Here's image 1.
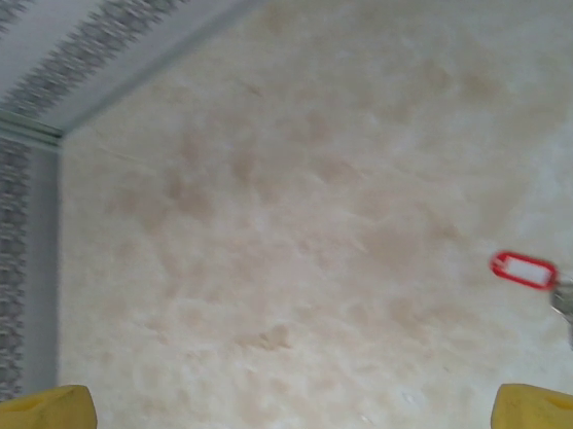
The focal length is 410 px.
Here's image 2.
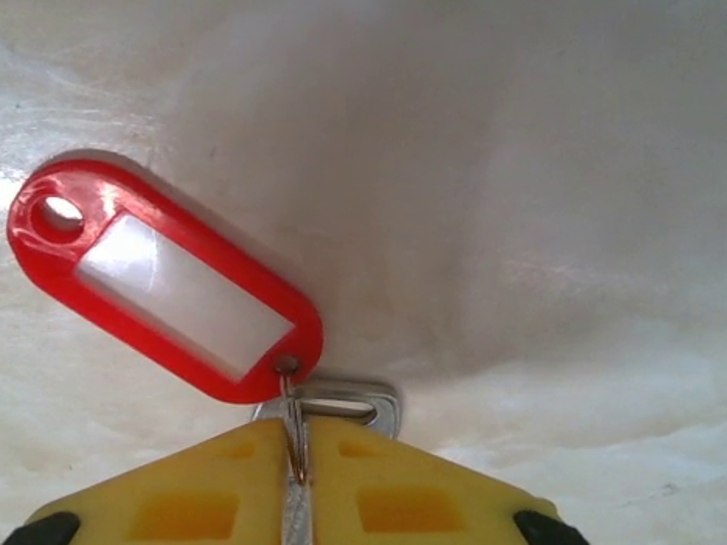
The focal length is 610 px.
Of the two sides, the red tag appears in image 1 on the right.
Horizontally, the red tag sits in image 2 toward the left.
